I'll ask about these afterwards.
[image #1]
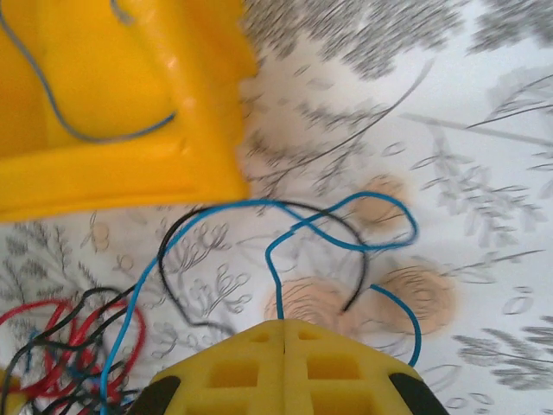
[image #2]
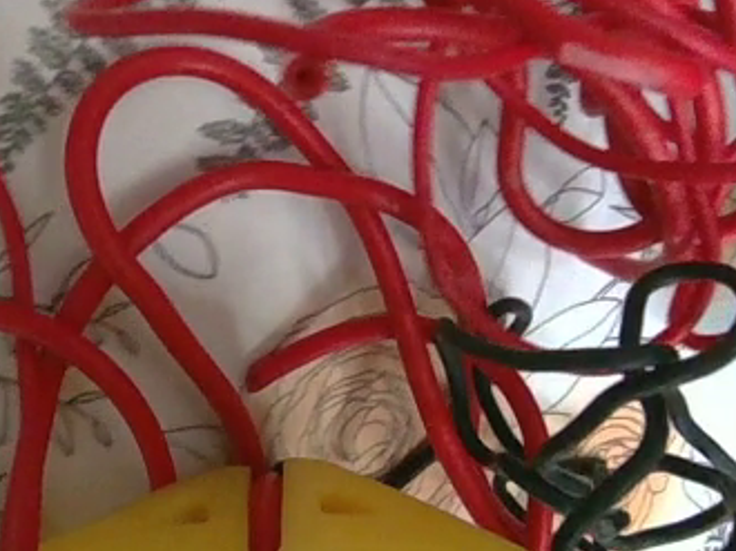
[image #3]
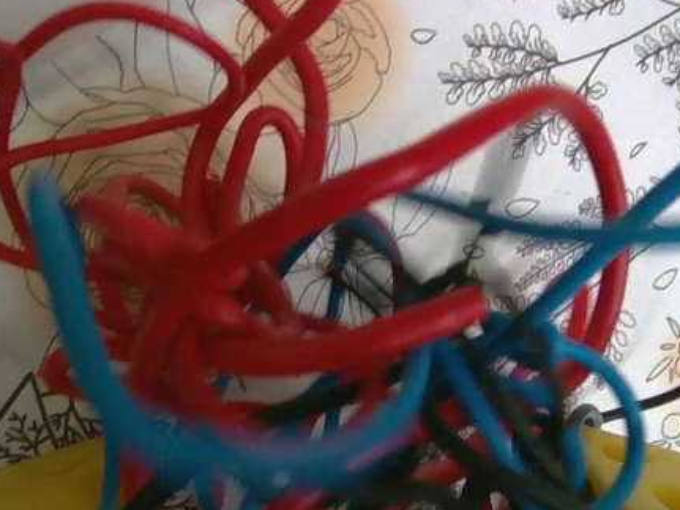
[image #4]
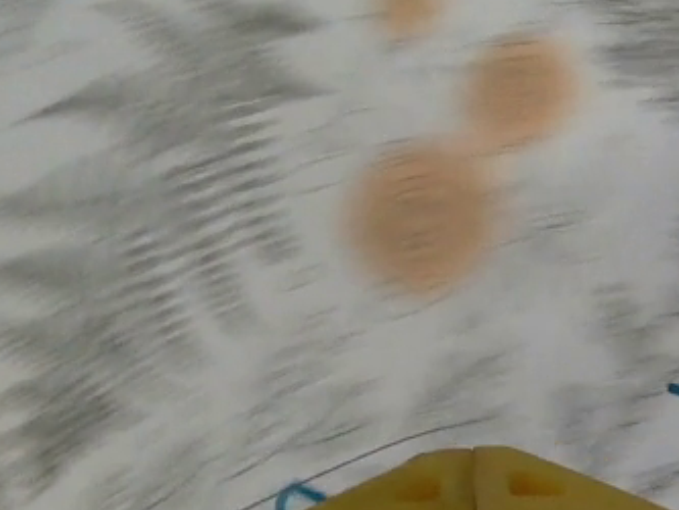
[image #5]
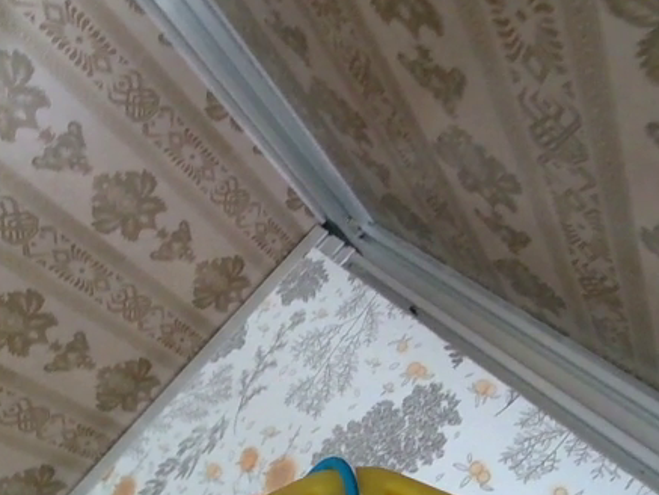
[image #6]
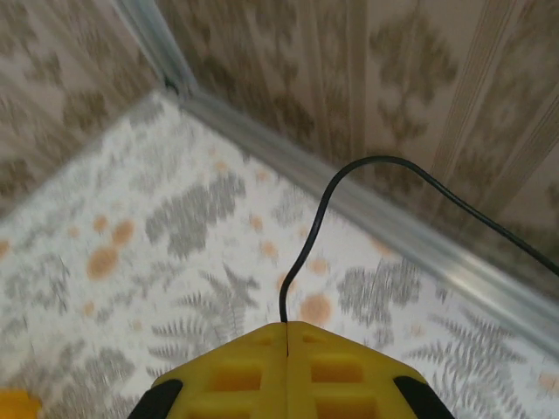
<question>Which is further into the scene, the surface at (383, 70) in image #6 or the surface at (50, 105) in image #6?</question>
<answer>surface at (50, 105) in image #6</answer>
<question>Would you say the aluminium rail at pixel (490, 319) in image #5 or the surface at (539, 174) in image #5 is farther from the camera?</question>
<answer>aluminium rail at pixel (490, 319) in image #5</answer>
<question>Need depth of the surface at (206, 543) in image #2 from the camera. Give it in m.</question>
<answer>0.075</answer>
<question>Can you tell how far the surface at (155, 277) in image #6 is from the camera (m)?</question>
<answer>0.373</answer>
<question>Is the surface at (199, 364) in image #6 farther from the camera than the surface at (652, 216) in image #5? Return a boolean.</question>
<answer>False</answer>
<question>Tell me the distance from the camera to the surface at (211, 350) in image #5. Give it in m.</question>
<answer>0.618</answer>
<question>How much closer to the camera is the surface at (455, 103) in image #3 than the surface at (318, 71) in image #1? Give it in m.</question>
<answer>0.021</answer>
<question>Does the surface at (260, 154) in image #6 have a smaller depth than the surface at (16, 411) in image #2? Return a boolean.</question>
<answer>False</answer>
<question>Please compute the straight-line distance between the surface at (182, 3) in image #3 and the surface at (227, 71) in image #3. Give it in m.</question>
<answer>0.016</answer>
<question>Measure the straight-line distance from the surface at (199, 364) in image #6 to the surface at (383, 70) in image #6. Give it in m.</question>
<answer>0.252</answer>
